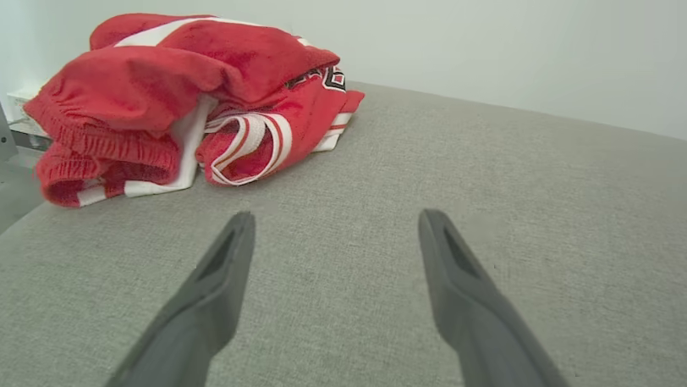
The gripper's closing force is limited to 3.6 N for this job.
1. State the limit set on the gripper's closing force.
3.6 N
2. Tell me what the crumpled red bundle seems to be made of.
It seems to be made of soft fabric.
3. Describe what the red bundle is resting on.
The red bundle is resting on a flat grey surface.
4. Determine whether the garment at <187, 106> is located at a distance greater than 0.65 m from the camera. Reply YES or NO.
NO
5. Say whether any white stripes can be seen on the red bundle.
Yes, they can.
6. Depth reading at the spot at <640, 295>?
around 0.244 m
